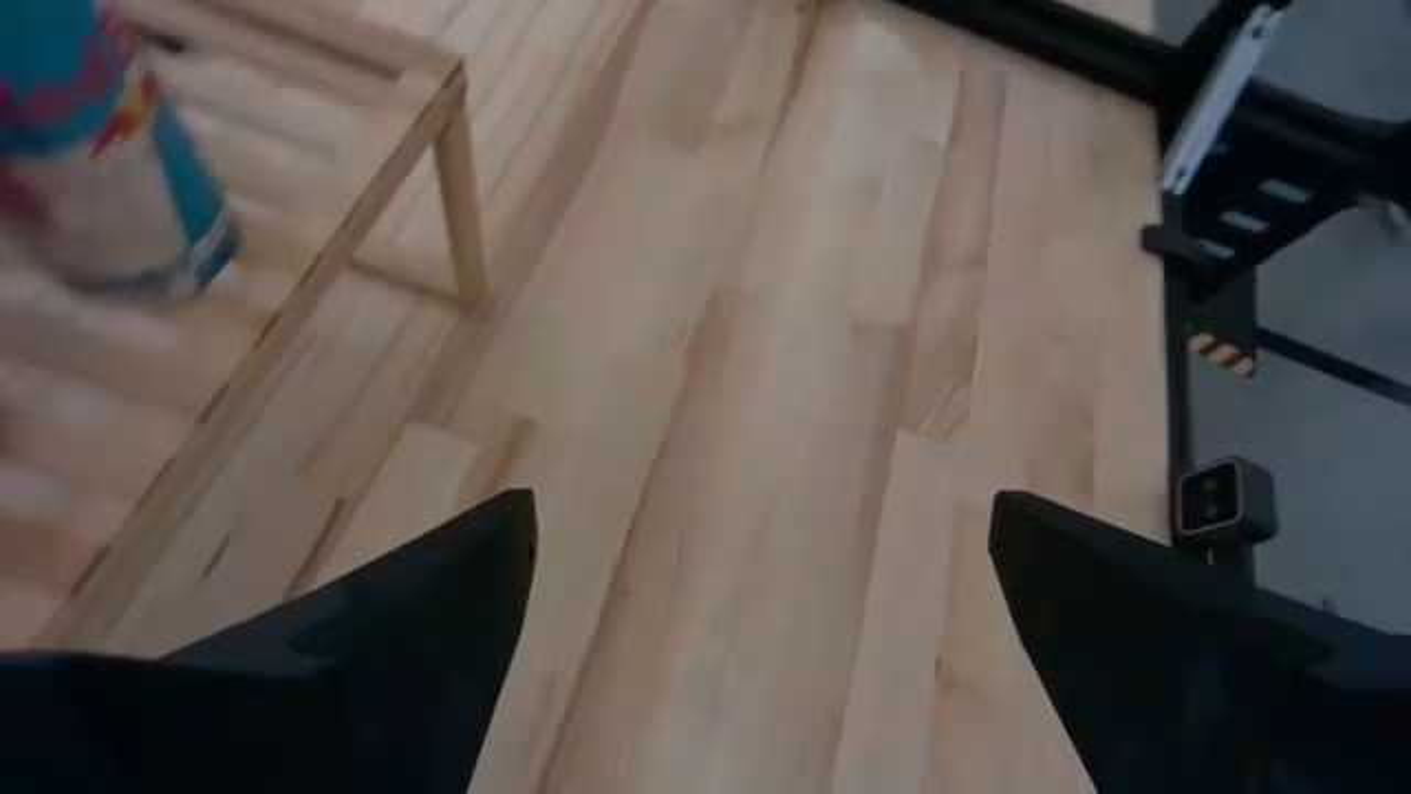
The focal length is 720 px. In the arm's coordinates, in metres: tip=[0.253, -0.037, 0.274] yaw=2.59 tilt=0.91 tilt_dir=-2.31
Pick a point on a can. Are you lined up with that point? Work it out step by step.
Can: pixel (115, 210)
Spot straight below the gripper: (595, 734)
Gap right in the picture ~ -0.154 m
Gap up in the picture ~ 0.097 m
Picture right, in the arm's axes = (cos(yaw), sin(yaw)) = (cos(2.59), sin(2.59)) = (-0.852, 0.524)
Picture up, in the arm's axes = (-sin(yaw), cos(yaw)) = (-0.524, -0.852)
Move = gap right * picture right + gap up * picture up = -0.154 * (-0.852, 0.524) + 0.097 * (-0.524, -0.852) = (0.080, -0.163) m
New position = tip + move = (0.253, -0.037) + (0.080, -0.163) = (0.333, -0.200) m
Distance to move = sqrt(0.080**2 + (-0.163)**2) = 0.182 m
Lined up (within 0.02 m)? 0.182 >= 0.02, so no
